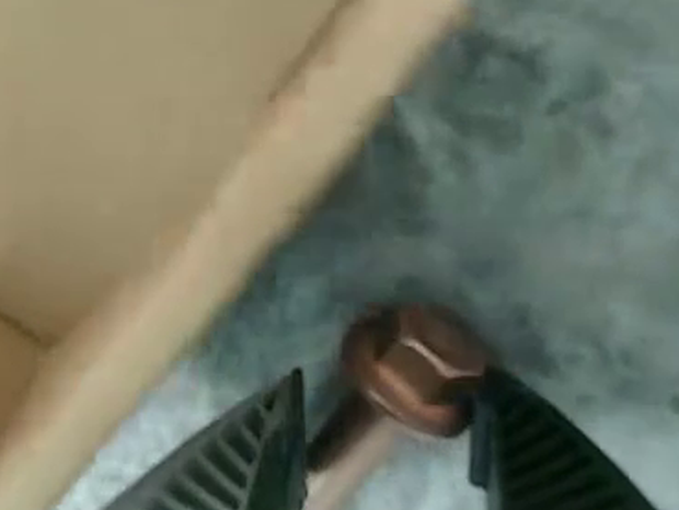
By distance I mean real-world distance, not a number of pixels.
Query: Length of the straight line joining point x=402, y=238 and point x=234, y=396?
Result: approximately 39 millimeters
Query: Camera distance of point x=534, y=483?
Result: approximately 98 millimeters
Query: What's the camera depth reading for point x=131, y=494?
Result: approximately 98 millimeters
